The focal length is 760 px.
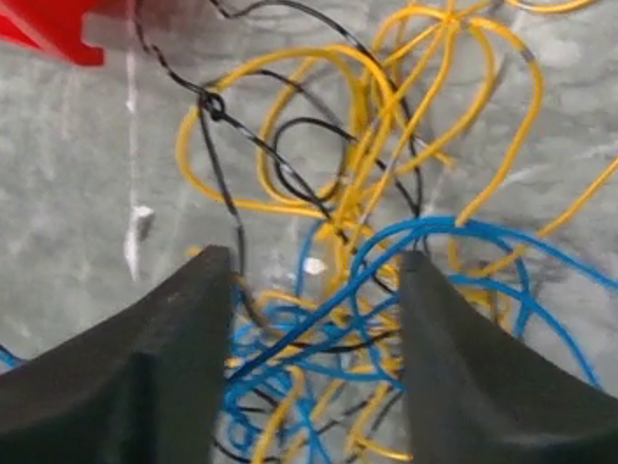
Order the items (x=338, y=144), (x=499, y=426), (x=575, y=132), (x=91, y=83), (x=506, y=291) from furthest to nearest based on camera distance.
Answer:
(x=91, y=83), (x=338, y=144), (x=506, y=291), (x=575, y=132), (x=499, y=426)

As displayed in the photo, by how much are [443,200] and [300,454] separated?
0.347 feet

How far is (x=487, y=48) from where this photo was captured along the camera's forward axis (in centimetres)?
17.9

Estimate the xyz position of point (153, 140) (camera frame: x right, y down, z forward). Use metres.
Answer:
(-0.054, -0.032, 0.267)

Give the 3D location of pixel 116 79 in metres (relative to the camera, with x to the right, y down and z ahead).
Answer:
(-0.069, -0.055, 0.272)

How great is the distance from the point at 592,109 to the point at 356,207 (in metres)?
0.07

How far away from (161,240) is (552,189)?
5.85 inches

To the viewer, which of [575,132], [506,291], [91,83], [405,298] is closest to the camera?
[405,298]

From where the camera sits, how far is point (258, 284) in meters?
0.25

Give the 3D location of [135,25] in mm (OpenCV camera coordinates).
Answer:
(-59, -71, 259)

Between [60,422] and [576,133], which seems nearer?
[60,422]

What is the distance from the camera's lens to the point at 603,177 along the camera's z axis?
16.9cm

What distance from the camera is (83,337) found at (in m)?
0.10

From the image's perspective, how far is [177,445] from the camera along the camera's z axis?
102mm

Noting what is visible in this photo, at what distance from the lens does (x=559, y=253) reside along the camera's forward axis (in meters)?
0.18

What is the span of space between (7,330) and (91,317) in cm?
7.2

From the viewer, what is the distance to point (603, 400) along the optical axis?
0.08 m

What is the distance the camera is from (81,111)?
29.0 centimetres

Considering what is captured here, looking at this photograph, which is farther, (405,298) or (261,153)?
(261,153)

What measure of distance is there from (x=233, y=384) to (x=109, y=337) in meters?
0.17

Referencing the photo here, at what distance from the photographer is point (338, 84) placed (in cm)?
21.0

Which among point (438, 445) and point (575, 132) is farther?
point (575, 132)

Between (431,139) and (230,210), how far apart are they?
8.1 cm
